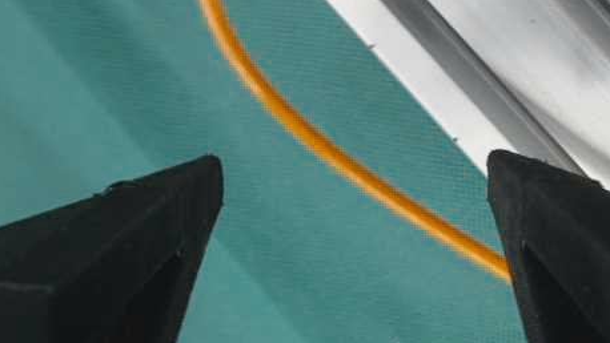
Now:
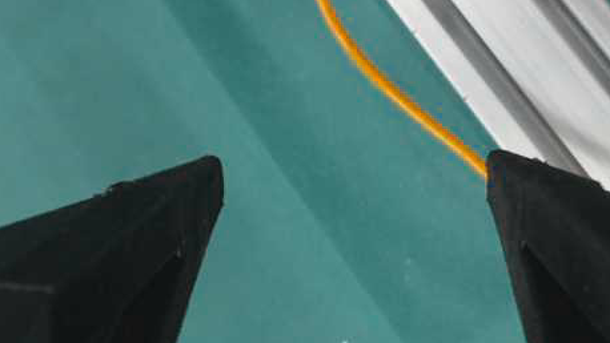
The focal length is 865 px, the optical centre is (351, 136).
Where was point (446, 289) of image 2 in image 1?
out of view
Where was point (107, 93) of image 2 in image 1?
out of view
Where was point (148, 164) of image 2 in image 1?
hidden
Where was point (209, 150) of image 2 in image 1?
hidden
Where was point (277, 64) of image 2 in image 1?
[189, 88]
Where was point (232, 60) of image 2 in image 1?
[127, 86]
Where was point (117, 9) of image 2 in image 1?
out of view
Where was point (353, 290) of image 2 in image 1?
out of view
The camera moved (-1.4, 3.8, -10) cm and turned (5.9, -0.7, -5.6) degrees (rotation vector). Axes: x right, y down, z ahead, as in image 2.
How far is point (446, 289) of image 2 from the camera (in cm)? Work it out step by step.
Match in image 1: out of view, so can't triangulate
Depth by eye ≈ 34.1 cm
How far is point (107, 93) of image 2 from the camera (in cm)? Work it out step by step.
Match in image 1: out of view, so can't triangulate
Depth by eye ≈ 38.3 cm
